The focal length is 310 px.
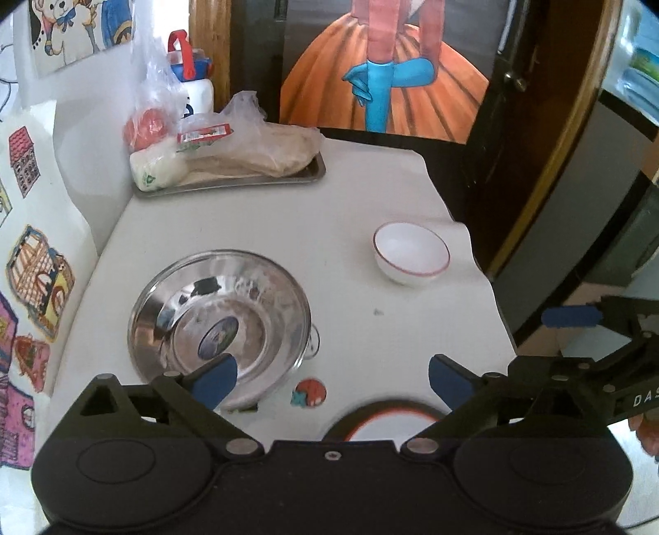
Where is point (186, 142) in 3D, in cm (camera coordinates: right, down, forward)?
(-21.2, -20.5, 37.9)

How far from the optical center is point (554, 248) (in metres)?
0.742

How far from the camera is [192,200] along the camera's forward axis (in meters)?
0.403

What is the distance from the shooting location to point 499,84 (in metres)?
0.720

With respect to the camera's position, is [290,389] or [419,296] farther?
[419,296]

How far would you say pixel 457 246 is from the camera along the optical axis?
0.404m

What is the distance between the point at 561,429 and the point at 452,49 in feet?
3.125

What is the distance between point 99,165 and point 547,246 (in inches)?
42.61

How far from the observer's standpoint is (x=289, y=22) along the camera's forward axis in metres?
0.550

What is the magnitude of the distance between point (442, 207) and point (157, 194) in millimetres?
445

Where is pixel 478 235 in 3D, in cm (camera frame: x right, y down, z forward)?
(57.8, -19.0, 111.0)

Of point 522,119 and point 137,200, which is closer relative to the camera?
point 137,200

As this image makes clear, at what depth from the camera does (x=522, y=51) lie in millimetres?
617

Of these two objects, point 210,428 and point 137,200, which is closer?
point 210,428

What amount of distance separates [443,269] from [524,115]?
845 millimetres

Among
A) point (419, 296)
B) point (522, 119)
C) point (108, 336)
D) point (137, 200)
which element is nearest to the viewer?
point (108, 336)

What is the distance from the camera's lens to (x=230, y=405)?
21.1 cm

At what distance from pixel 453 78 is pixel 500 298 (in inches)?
30.86

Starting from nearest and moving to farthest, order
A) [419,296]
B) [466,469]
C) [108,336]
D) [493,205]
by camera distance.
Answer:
[466,469]
[108,336]
[419,296]
[493,205]

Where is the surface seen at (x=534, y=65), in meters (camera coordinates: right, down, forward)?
(0.645, -0.695, 0.630)

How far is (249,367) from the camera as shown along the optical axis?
0.831 ft

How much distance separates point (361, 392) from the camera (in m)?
0.263

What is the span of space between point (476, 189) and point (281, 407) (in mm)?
1113
